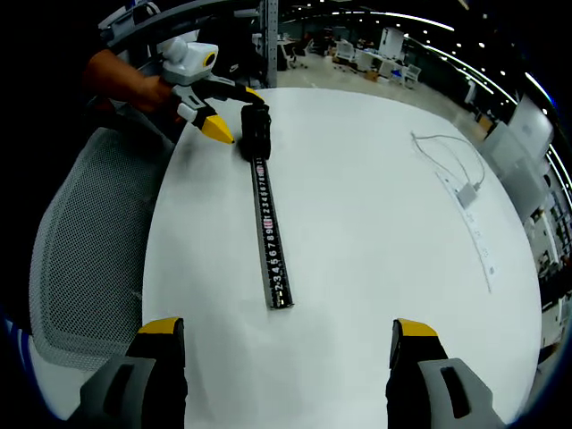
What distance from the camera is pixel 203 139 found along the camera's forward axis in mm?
336

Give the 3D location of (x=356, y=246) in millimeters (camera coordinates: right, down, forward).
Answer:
(86, 24, 230)

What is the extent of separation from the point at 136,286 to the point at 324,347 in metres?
0.264

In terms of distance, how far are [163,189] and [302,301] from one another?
28.0cm

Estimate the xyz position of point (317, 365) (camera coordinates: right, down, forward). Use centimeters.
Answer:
(3.0, 14.4, 15.9)

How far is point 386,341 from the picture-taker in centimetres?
17.0

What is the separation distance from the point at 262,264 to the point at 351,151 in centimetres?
26.7

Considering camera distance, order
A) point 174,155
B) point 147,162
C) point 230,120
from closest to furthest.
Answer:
point 147,162, point 174,155, point 230,120

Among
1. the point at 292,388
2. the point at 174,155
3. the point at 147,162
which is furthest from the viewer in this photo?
the point at 174,155

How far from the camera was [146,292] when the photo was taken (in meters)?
0.181

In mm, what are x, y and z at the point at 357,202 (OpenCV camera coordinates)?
(102, -37, 265)

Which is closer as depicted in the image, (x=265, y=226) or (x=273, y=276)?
(x=273, y=276)

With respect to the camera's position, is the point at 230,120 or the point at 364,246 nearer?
the point at 364,246

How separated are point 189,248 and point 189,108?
0.184m

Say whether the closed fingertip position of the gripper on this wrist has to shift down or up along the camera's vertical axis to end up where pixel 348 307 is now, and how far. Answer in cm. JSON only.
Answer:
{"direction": "down", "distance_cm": 2.7}

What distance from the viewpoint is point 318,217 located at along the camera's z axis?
24.8cm

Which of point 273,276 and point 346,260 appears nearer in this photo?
point 273,276

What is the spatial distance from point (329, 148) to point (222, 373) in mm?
377

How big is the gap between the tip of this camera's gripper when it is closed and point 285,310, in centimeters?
6.8

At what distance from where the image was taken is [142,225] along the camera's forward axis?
24.7 cm

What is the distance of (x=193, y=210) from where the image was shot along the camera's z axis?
0.247 meters

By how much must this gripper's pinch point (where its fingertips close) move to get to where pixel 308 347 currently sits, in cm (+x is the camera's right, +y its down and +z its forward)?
(1.7, 6.3, 4.3)

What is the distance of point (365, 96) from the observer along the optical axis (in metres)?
0.523

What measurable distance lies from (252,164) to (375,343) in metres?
0.303

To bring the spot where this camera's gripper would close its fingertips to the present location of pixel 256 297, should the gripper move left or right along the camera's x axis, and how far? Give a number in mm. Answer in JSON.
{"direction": "left", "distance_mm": 39}

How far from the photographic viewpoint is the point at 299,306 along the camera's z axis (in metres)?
0.191

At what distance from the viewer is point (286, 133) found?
0.342m
